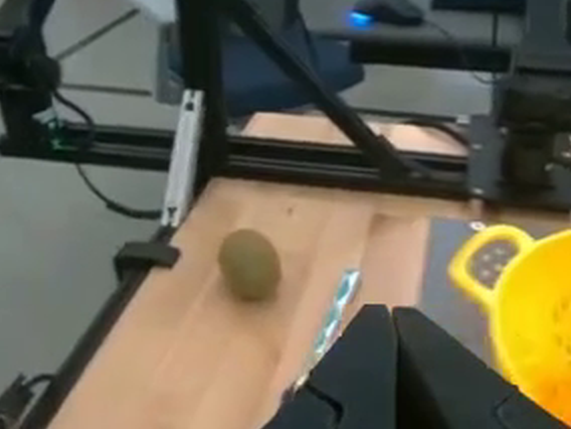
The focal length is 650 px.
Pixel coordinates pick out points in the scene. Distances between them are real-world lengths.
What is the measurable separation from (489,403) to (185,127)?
2.207ft

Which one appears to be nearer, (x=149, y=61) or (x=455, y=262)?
(x=455, y=262)

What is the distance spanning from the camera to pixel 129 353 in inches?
21.35

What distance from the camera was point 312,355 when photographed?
1.735ft

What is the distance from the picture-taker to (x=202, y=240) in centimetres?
67.2

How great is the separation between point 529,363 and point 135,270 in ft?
1.445

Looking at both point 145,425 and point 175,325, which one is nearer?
point 145,425

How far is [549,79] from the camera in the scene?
637mm

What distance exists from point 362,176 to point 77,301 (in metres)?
1.331

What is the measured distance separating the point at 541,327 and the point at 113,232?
197.5 cm

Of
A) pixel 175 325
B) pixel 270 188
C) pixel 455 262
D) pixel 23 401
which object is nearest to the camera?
pixel 455 262

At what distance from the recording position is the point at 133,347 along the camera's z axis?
1.800ft

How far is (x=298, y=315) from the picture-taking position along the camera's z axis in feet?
1.876

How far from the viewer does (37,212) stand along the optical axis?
225.7 cm

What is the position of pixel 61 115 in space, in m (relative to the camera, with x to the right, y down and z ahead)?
(-0.283, -0.125, 0.855)

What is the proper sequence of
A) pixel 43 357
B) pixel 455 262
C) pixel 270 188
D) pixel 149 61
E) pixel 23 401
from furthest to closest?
pixel 149 61 > pixel 43 357 > pixel 270 188 > pixel 23 401 > pixel 455 262

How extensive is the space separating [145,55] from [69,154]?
9.375 feet

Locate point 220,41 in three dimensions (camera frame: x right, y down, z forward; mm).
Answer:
(-67, -182, 696)

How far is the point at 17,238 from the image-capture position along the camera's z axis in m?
2.121

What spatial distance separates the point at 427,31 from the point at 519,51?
1.246 feet

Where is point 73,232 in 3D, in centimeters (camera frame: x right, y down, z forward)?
(-67.4, 5.9, 214.8)

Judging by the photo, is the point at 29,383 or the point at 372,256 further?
the point at 372,256

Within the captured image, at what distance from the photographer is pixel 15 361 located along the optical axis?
166.6cm
